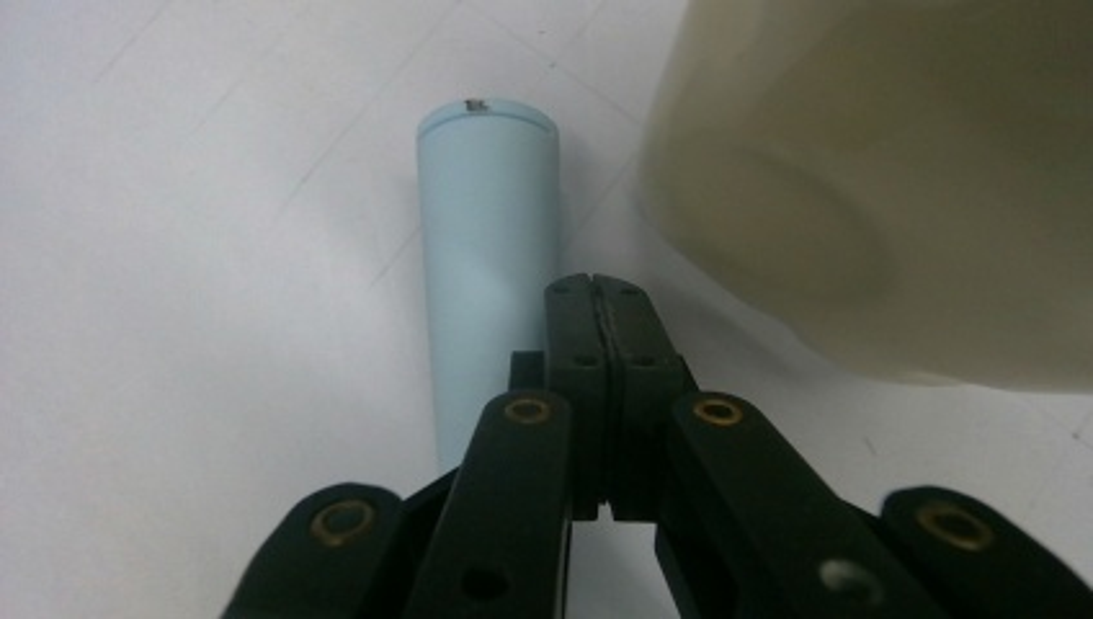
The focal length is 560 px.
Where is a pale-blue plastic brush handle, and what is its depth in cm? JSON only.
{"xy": [491, 243], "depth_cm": 9.2}
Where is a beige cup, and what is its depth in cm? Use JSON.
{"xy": [890, 166], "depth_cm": 5.7}
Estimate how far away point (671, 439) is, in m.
0.071
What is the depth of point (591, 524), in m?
0.126
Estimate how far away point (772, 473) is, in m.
0.061
